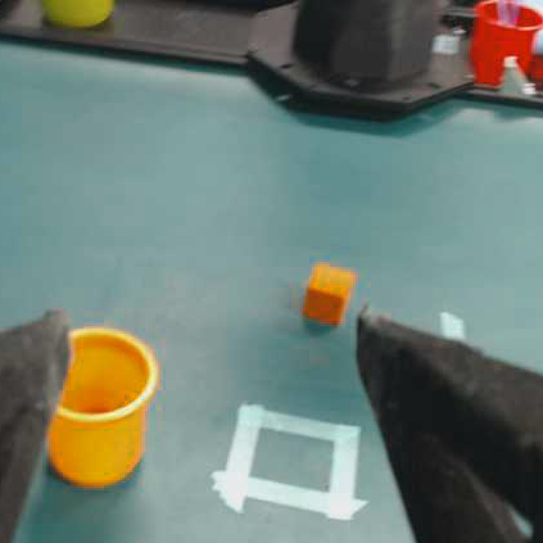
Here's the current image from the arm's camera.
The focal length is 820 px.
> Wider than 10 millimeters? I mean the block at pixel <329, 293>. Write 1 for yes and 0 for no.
1
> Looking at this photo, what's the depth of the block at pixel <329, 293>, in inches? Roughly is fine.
20 inches.
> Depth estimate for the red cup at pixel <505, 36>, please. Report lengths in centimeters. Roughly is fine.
76 centimeters.
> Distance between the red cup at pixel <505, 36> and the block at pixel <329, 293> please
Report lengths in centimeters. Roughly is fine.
42 centimeters.
